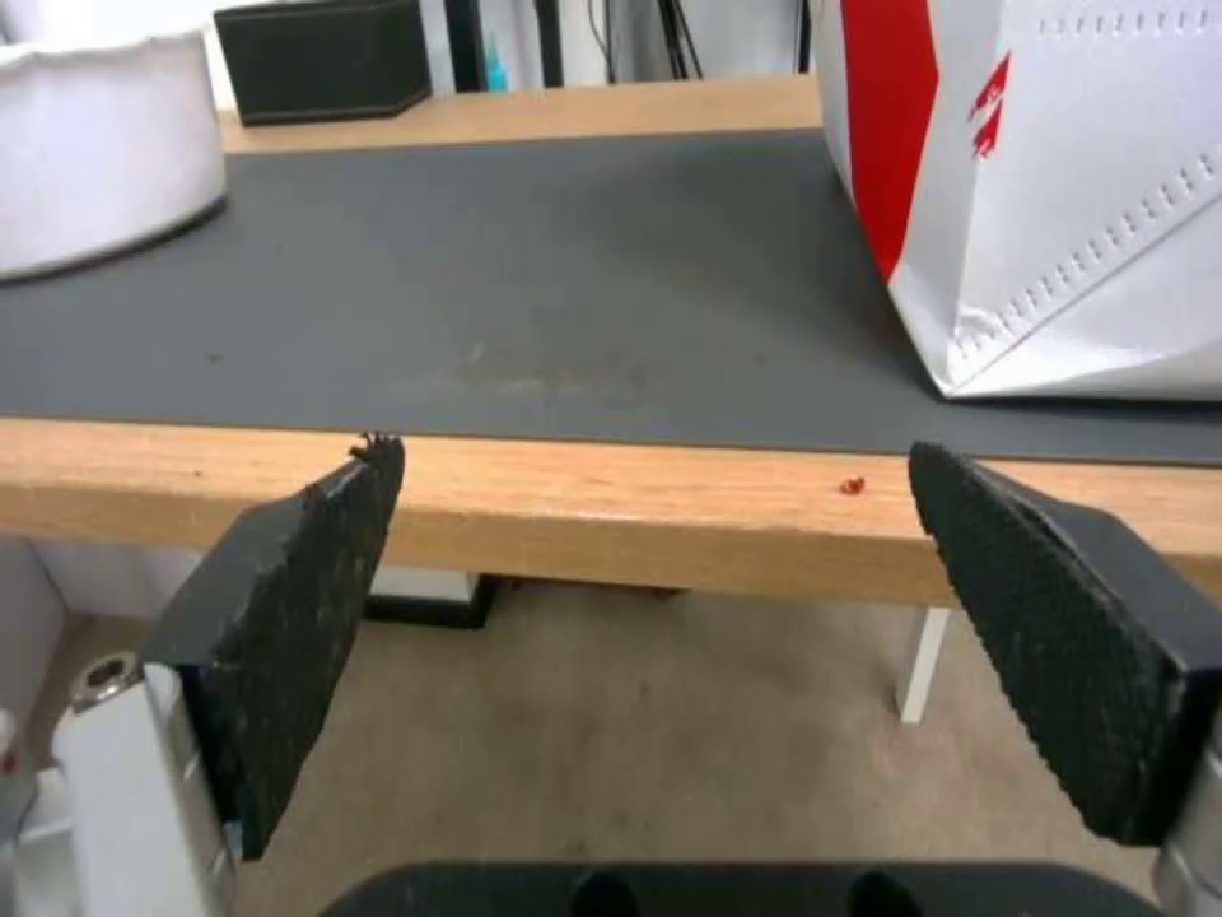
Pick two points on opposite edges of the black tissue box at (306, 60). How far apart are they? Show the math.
Physical size ~ 22.5 cm
Edge pixels: (229, 66), (425, 53)
Apparent size = sqrt((425 - 229)**2 + (66 - 53)**2) = 196 px
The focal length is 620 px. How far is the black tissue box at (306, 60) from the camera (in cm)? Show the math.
Distance from the camera = focal length * physical size / apparent size = 620 * 22.5 / 196 = 71.2 cm
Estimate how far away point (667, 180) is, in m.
0.46
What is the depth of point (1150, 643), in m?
0.07
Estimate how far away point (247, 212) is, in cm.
48.3
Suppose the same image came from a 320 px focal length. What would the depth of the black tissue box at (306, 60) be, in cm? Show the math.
Distance from the camera = focal length * physical size / apparent size = 320 * 22.5 / 196 = 36.7 cm
